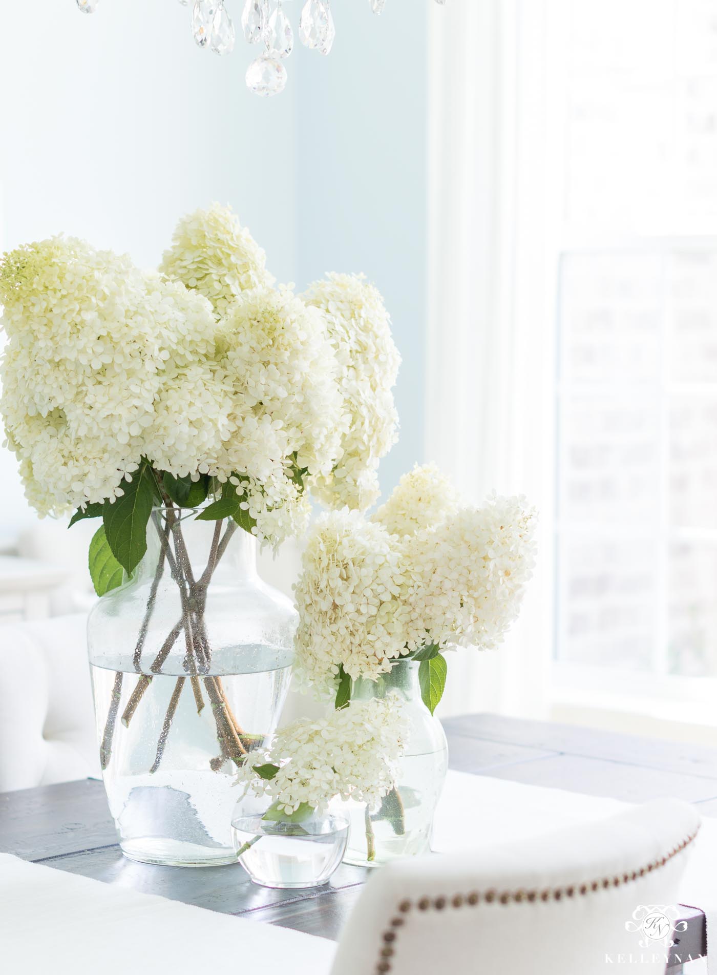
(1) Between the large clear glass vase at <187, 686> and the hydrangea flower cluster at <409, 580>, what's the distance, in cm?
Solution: Around 21 cm.
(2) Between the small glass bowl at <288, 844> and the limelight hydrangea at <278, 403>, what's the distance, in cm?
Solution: Around 37 cm.
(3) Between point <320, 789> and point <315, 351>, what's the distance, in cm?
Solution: Around 36 cm.
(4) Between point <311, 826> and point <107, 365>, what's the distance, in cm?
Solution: Around 42 cm.
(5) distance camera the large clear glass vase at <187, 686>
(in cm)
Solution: Around 169 cm.
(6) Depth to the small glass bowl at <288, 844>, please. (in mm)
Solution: Around 1660 mm.
